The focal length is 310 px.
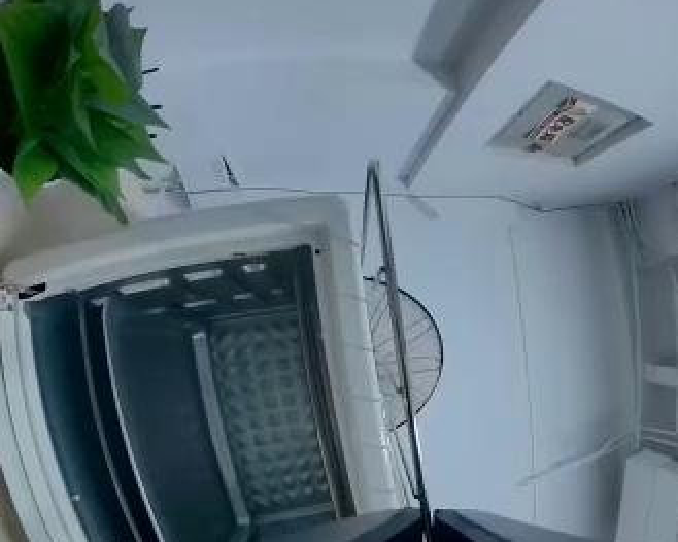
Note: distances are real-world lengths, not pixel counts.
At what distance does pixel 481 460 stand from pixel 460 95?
5.946ft

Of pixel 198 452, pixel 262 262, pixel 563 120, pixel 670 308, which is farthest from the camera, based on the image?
pixel 670 308

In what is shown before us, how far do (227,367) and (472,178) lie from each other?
148.8 centimetres

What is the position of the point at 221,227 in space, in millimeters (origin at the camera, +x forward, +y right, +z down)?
(198, -71, -27)

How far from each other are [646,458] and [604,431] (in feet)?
1.208

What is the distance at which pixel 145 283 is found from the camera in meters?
0.225

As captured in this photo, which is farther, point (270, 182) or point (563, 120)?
point (270, 182)

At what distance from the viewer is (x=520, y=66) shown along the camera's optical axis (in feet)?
2.507

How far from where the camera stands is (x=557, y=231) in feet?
5.702

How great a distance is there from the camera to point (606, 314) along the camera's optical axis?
162.8 centimetres

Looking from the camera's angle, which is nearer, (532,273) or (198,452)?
(198,452)

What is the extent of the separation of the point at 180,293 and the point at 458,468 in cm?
177.2

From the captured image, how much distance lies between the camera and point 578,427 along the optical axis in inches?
58.11

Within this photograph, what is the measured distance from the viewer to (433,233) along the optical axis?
66.03 inches

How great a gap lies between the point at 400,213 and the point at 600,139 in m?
1.052

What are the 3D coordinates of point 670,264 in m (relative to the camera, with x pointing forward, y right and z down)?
(1.300, 2.053, -0.185)

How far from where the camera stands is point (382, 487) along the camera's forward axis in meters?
0.164

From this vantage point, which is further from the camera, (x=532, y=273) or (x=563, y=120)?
(x=532, y=273)

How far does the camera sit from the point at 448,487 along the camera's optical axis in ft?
4.598

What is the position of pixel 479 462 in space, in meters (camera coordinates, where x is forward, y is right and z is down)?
(1.434, 0.775, 1.102)

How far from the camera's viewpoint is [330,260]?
0.644 feet

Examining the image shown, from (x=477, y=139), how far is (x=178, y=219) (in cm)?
125.5

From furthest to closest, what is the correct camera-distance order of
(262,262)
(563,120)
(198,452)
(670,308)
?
(670,308) > (563,120) > (198,452) > (262,262)
